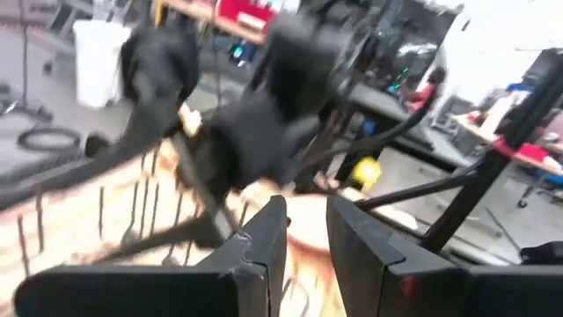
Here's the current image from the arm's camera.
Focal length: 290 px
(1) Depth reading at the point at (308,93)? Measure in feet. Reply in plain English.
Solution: The estimated depth of the point at (308,93) from the camera is 0.7 feet.
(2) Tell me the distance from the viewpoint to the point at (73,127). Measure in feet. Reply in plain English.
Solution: Relative to the camera, the point at (73,127) sits at a depth of 7.6 feet.
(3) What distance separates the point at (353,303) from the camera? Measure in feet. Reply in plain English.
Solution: Measured from the camera, the point at (353,303) is 0.3 feet away.
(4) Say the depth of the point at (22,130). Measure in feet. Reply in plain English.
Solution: From the lens, the point at (22,130) is about 6.7 feet away.
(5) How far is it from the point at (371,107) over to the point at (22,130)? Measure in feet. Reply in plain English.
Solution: The distance separating the point at (371,107) and the point at (22,130) is roughly 8.0 feet.
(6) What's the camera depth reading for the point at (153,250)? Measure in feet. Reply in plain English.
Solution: Along the camera's viewing axis, the point at (153,250) is 0.6 feet out.
